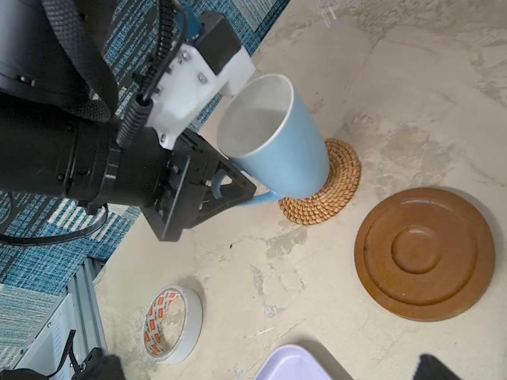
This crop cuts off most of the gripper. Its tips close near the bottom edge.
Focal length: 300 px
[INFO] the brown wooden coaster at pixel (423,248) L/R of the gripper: right
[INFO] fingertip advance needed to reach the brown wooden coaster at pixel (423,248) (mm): 158
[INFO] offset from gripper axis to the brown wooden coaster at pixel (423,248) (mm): 134 right / 60 down
